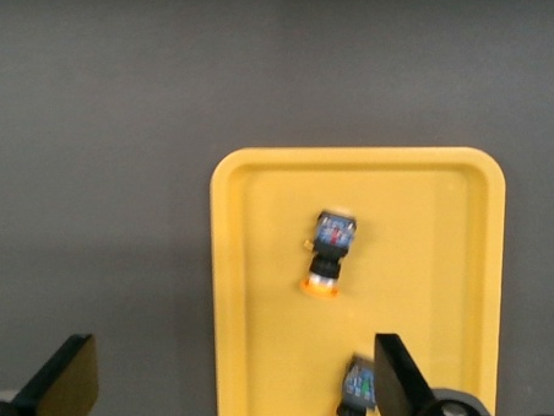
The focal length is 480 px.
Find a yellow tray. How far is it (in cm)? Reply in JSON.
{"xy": [421, 268], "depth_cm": 46.1}
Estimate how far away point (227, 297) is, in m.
0.46
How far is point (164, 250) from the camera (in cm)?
49.8
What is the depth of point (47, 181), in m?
0.51
